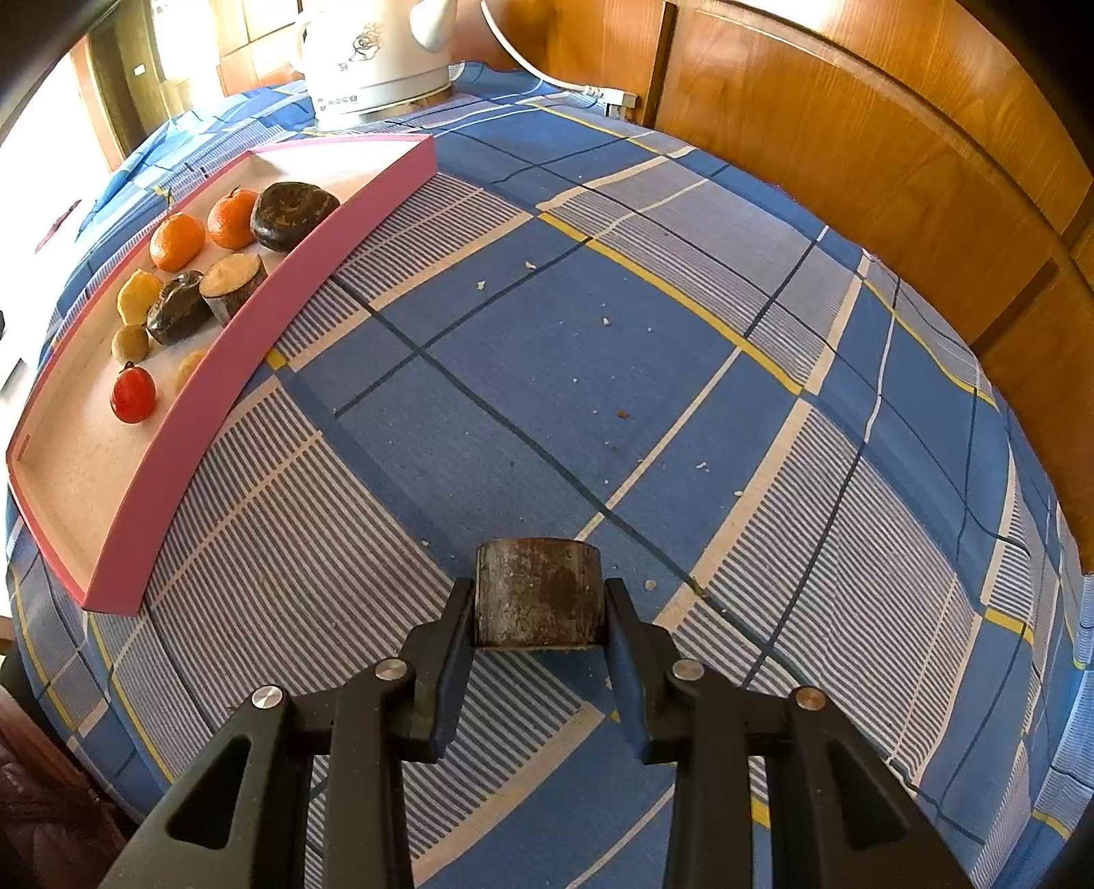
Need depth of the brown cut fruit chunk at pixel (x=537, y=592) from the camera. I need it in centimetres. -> ~9.9 cm
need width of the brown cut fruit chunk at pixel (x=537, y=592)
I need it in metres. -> ~0.033 m
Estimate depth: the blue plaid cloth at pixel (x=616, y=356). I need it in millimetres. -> ~167 mm
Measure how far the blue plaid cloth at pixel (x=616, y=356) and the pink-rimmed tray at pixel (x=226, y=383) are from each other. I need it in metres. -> ~0.162 m
